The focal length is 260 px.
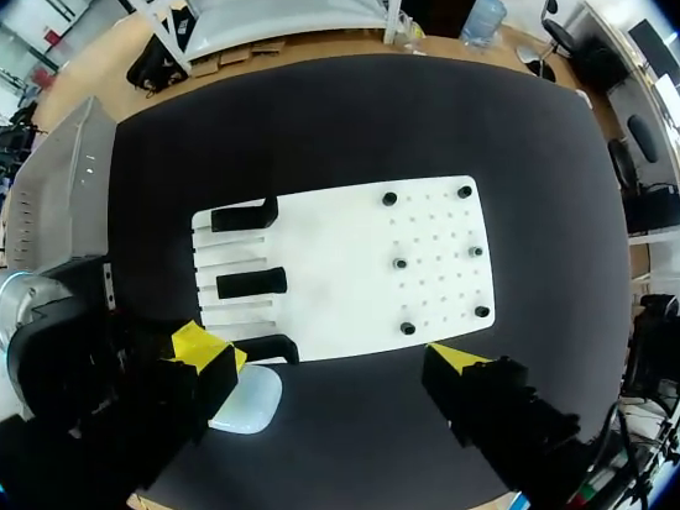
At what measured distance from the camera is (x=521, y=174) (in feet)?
0.822

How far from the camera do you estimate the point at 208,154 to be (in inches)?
9.85

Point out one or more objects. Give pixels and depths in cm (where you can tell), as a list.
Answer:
- case (245, 404)
- white board (343, 267): 23.7 cm

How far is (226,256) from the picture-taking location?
0.778ft

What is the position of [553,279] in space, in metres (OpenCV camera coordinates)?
(0.262, 0.030, 0.242)

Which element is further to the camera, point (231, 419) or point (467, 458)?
point (467, 458)

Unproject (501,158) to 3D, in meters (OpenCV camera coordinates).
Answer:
(0.191, -0.114, 0.252)

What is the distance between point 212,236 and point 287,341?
12.8 centimetres

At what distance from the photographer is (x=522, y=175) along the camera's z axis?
0.251 m

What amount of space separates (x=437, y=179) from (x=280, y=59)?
1322 mm

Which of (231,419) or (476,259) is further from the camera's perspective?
(476,259)

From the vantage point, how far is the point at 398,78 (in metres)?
0.258

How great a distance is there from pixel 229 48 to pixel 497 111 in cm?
148.9

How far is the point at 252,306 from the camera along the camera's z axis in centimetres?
23.4

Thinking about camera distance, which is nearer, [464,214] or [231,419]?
[231,419]

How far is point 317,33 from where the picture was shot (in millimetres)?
1078

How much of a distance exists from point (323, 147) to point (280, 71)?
132 millimetres

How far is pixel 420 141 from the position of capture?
0.825 ft
